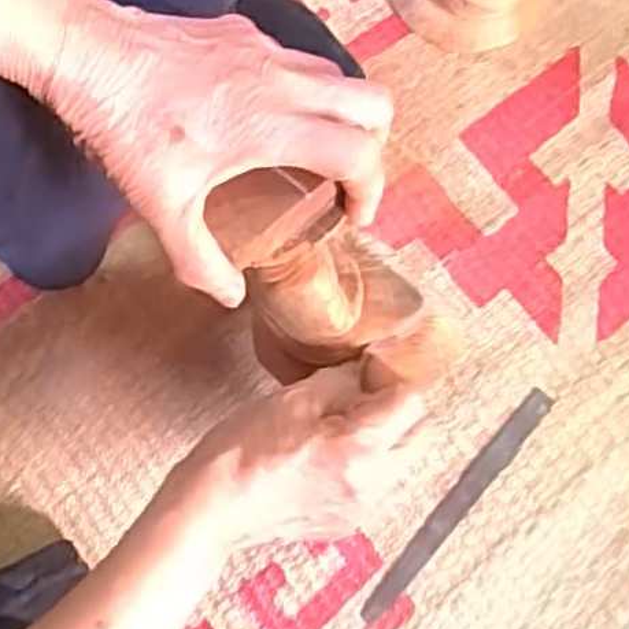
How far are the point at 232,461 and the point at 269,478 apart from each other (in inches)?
0.70

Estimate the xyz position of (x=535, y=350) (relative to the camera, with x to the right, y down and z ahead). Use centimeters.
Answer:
(12.9, 1.9, 54.1)

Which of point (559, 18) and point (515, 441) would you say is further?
point (559, 18)

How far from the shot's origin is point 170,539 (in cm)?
38.0

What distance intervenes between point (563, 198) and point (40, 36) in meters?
0.364

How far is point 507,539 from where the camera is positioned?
0.516 metres

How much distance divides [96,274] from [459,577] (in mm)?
265

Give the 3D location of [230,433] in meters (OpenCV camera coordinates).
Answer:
(-0.038, 0.052, 0.402)

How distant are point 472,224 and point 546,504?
0.551 ft

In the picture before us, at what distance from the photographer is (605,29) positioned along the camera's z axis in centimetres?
59.8

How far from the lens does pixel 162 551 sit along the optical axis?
377mm

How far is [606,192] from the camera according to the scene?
57.1 cm

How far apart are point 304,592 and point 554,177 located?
0.292m

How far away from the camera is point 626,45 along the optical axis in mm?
594

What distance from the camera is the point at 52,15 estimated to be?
0.311 metres

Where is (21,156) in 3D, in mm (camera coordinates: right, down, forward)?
(-129, -69, 380)

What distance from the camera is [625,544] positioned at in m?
0.519

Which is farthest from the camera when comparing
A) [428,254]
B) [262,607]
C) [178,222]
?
[428,254]

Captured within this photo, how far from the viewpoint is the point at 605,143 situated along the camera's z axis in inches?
22.71

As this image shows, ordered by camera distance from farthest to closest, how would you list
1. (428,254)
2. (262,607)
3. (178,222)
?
1. (428,254)
2. (262,607)
3. (178,222)

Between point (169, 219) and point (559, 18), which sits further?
point (559, 18)

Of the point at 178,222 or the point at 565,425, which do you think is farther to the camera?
the point at 565,425

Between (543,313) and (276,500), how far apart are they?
0.229m
